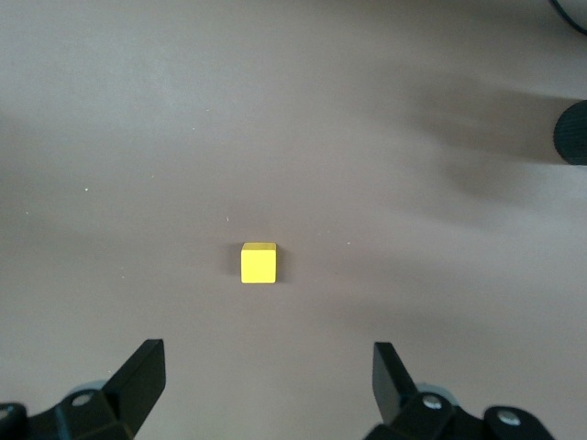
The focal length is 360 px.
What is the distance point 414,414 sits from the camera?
99mm

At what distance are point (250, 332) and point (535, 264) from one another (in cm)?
47.2

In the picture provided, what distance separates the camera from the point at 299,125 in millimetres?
526

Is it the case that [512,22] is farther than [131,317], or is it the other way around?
[131,317]

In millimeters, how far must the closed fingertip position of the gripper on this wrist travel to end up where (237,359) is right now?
471

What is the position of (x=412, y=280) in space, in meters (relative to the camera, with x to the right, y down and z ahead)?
(0.187, 0.096, 0.569)

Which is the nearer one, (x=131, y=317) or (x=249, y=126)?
(x=249, y=126)

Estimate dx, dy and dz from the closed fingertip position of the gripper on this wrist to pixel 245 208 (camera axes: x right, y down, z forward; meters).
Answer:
(-0.067, -0.080, 0.384)

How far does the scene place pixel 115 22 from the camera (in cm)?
50.1

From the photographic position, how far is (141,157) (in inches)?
21.01

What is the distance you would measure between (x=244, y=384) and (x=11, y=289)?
41.1 centimetres

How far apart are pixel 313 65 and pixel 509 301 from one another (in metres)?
0.486

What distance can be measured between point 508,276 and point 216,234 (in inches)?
18.56

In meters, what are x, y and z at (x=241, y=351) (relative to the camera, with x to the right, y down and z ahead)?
(-0.090, 0.217, 0.590)

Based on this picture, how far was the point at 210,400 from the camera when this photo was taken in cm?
60.7

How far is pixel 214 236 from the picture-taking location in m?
0.556

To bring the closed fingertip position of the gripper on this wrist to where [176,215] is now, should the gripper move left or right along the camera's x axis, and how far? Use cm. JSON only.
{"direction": "left", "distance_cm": 17.4}

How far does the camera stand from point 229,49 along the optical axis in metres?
0.507

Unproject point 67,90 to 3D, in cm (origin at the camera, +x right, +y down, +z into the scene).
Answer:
(-33.6, -19.3, 51.7)

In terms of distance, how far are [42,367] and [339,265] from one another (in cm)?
52.9

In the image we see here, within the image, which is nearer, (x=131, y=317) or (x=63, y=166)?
(x=63, y=166)

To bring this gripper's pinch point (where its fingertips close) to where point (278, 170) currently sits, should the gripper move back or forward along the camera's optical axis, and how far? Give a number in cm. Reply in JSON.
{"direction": "forward", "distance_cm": 37.4}

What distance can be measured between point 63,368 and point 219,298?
0.299m

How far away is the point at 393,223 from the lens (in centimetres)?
55.2

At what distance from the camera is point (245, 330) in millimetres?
583
